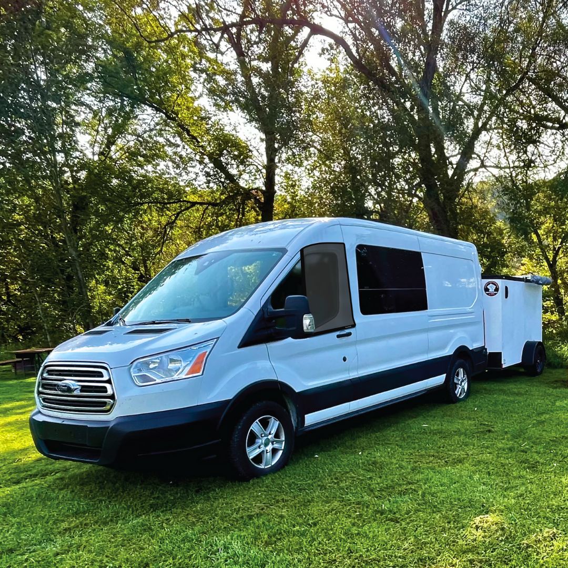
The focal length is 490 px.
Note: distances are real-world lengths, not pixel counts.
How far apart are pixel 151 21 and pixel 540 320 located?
50.7ft

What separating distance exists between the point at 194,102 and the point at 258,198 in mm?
4179

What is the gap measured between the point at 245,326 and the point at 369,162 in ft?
34.4

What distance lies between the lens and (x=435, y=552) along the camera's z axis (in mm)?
2930

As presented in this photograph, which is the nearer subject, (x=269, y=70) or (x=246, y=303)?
(x=246, y=303)

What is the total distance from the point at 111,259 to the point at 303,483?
1451cm

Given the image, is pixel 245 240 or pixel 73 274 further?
pixel 73 274

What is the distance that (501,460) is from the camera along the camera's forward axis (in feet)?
14.6

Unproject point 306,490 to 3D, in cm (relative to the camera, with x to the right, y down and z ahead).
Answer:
(18, 167, 395)

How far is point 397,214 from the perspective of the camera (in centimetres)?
1426

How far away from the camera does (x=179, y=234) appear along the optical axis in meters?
18.7

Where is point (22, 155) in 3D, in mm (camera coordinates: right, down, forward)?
(-6844, -3356, 12812)

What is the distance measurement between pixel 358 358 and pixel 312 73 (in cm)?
1414

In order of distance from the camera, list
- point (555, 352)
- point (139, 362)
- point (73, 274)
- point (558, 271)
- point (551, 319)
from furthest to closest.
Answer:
point (558, 271), point (551, 319), point (73, 274), point (555, 352), point (139, 362)

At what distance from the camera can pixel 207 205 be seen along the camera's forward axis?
17625mm

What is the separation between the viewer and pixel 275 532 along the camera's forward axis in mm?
3270

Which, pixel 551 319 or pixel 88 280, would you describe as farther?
pixel 551 319

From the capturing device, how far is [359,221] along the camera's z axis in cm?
575

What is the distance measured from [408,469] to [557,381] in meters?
6.19

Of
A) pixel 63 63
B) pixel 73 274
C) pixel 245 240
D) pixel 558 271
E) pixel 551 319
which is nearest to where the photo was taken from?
pixel 245 240

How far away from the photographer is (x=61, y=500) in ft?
13.2

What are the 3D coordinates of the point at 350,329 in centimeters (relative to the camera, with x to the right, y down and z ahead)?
(71, 49, 525)

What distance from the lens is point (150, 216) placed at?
17.6 meters
